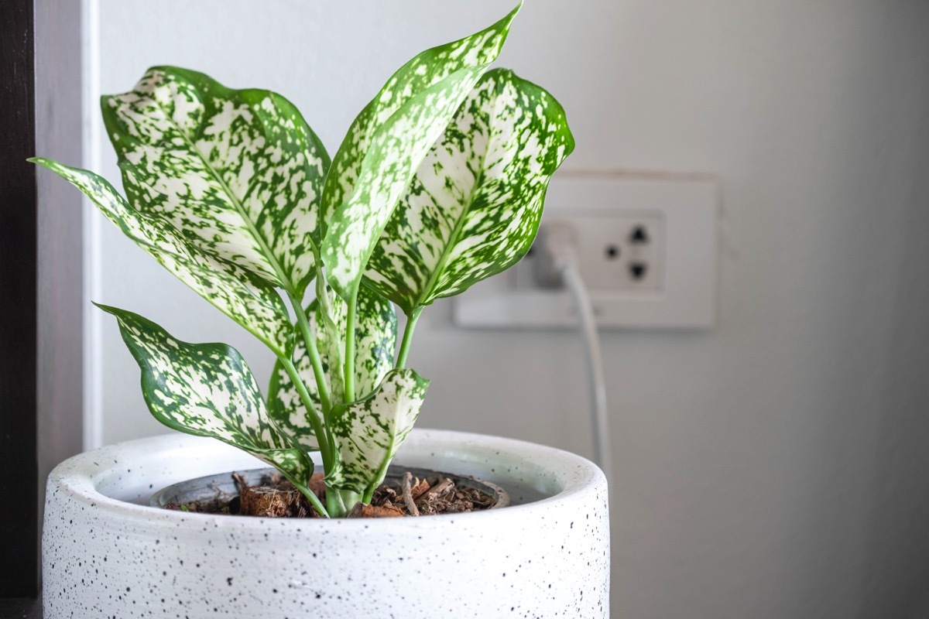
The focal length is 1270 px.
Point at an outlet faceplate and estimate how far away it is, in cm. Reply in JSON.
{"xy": [616, 257], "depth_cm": 60.6}
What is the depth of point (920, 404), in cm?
62.4
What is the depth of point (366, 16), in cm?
60.5
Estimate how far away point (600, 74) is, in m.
0.609
